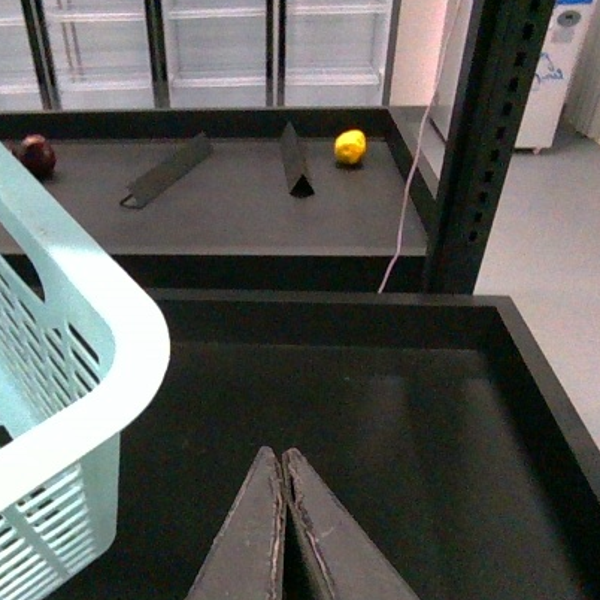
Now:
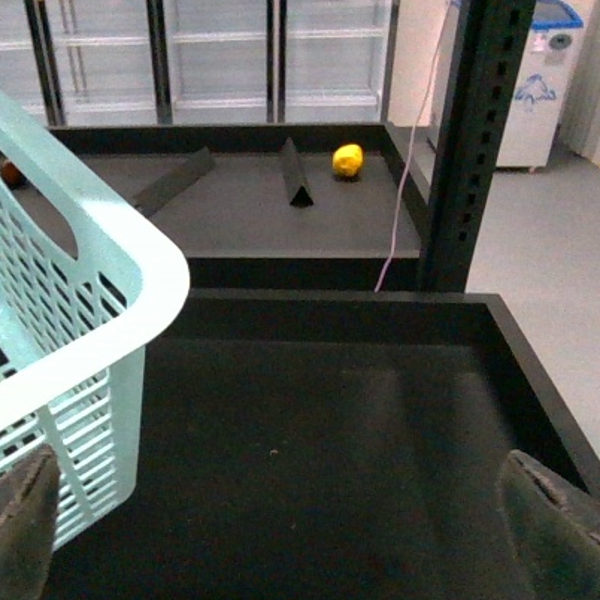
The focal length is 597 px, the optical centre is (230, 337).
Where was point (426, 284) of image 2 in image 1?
[433, 284]
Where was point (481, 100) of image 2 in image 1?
[496, 92]
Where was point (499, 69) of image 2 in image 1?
[517, 59]
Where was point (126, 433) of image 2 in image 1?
[104, 501]
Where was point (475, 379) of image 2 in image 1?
[484, 386]
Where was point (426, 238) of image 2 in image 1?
[433, 235]
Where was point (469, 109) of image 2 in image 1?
[483, 102]
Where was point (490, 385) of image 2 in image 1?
[500, 395]
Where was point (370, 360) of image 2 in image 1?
[374, 366]
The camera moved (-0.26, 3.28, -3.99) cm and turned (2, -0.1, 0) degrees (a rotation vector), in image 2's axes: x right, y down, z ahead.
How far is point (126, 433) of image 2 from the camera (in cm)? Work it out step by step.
In image 1: (104, 501)
Lens distortion: small
Without the rotation = (104, 501) rotated by (-2, 0.1, 0) degrees = (104, 524)
Disparity in y = 524 − 433 = 91 px
Pixels from centre = 524 − 337 = 187 px
Depth = (focal length × move down − pixels from centre × move ahead) ÷ disparity = (597 × 3.28 − 187 × (-3.99)) ÷ 91 = (1958.16 − (-746.13)) ÷ 91 = 2704.29 ÷ 91 = 29.7 cm
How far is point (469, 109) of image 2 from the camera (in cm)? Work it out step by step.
In image 1: (483, 102)
Lens distortion: small
Without the rotation = (483, 102) rotated by (-2, 0.1, 0) degrees = (481, 126)
Disparity in y = 126 − 109 = 17 px
Pixels from centre = 126 − 337 = -211 px
Depth = (focal length × move down − pixels from centre × move ahead) ÷ disparity = (597 × 3.28 − (-211) × (-3.99)) ÷ 17 = (1958.16 − 841.89) ÷ 17 = 1116.27 ÷ 17 = 65.7 cm
